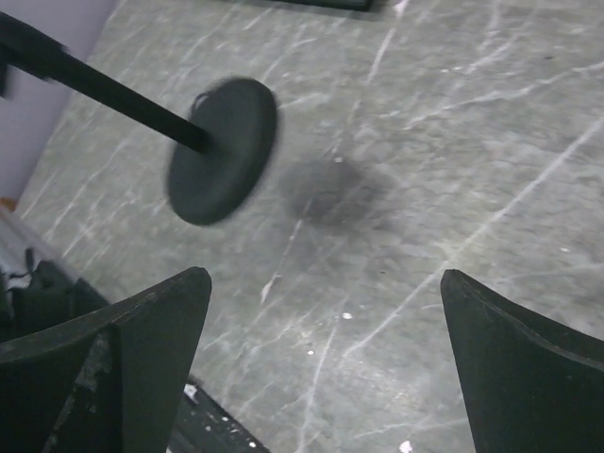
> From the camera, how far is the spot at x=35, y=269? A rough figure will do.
0.60 m
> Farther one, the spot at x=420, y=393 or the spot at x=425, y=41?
The spot at x=425, y=41
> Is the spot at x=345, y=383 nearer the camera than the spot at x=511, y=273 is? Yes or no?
No
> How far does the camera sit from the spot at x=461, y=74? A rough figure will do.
0.34 m
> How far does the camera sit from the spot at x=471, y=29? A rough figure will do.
0.34 m
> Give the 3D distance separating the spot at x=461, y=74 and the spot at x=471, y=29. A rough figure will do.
0.04 m
